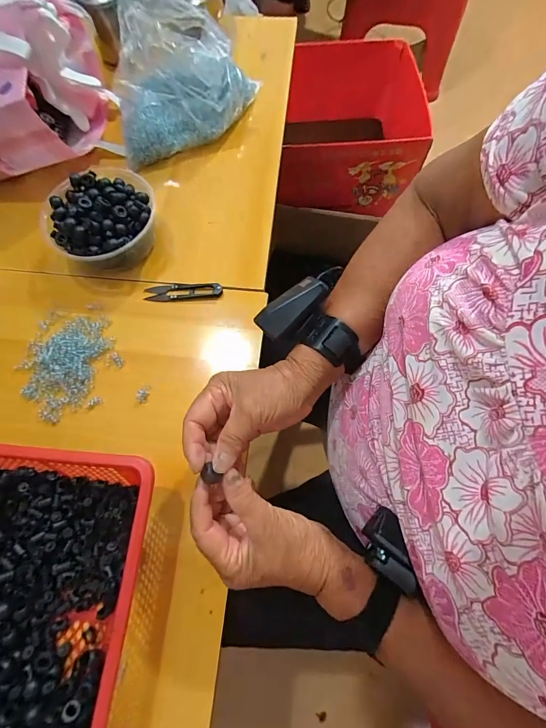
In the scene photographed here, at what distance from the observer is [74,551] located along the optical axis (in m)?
0.33

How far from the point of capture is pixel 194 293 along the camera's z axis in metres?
0.43

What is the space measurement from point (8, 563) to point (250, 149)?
0.63 meters

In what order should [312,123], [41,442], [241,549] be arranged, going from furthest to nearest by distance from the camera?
1. [312,123]
2. [41,442]
3. [241,549]

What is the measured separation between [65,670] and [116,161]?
0.64m

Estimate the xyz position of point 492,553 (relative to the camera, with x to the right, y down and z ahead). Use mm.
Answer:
(114, 99, 172)

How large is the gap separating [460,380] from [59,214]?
0.48m

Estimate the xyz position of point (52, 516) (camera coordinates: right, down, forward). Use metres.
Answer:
(-0.217, 0.150, 0.327)

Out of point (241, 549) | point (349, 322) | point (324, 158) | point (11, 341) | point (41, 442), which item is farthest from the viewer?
point (324, 158)

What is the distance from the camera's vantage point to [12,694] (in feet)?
0.93

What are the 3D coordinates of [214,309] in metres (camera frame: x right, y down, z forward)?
(-0.076, -0.071, 0.431)

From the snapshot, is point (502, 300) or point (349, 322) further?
point (349, 322)

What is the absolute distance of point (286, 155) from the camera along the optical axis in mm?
731

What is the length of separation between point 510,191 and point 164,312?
0.37 m

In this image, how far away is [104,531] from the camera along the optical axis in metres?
0.34

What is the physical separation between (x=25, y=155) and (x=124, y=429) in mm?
406

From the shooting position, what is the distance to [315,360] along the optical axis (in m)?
0.30

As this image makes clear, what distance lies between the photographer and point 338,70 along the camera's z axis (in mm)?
891

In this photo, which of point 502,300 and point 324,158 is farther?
point 324,158

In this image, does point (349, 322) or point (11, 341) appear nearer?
point (349, 322)

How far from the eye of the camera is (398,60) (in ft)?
2.91

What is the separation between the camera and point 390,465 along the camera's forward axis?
0.854 ft

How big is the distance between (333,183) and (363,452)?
739mm
